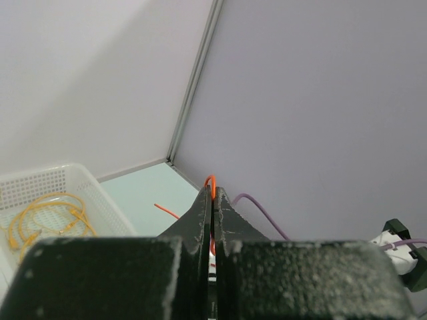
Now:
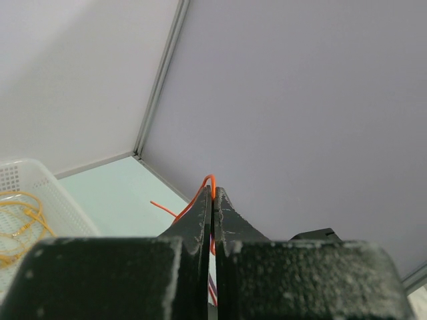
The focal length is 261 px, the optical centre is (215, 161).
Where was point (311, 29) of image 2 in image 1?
[341, 31]
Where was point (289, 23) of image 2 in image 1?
[318, 26]
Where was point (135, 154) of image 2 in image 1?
[168, 160]
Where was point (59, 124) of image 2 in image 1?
[100, 131]
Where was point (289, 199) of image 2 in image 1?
[322, 204]
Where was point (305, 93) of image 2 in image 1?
[337, 95]
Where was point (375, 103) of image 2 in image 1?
[413, 102]
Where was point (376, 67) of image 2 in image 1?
[413, 65]
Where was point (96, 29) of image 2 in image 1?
[134, 43]
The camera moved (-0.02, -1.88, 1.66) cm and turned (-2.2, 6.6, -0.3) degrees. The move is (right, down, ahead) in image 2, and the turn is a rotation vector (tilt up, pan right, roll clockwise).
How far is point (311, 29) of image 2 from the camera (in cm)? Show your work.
In image 1: (341, 31)
Lens distortion: small
With the camera's turn undone = (341, 31) rotated by (2.2, -6.6, 0.3) degrees = (308, 25)
Shift in y = 25 - 29 = -4 px, too small to triangulate
Depth ≈ 70.0 cm
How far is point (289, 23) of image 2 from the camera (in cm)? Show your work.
In image 1: (318, 26)
Lens distortion: small
With the camera's turn undone = (318, 26) rotated by (2.2, -6.6, 0.3) degrees = (287, 19)
Shift in y = 19 - 23 = -4 px, too small to triangulate
Depth ≈ 72.2 cm
